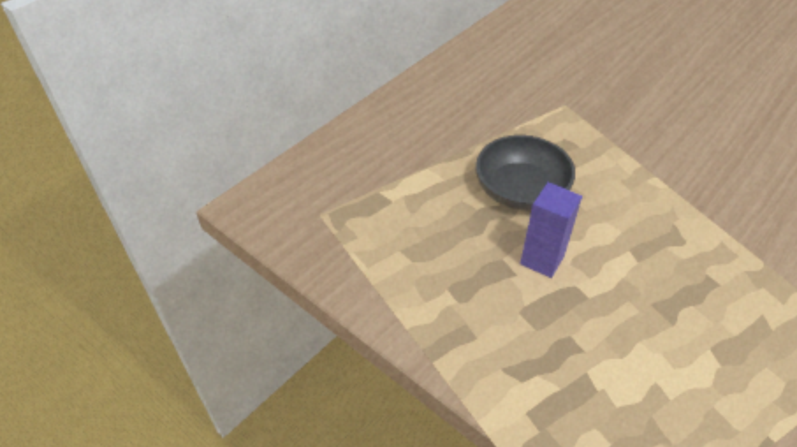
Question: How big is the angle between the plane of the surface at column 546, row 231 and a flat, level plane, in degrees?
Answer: 90 degrees

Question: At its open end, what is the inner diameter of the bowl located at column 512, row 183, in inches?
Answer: 4 in

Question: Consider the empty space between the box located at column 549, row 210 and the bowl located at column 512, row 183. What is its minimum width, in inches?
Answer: 1 in

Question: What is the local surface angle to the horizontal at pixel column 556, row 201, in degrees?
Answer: 1 degree

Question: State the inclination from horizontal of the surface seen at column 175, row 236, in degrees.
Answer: 90 degrees

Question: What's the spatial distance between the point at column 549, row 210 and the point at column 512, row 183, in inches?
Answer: 5 in

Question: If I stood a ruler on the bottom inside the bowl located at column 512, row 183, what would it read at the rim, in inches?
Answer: 1 in

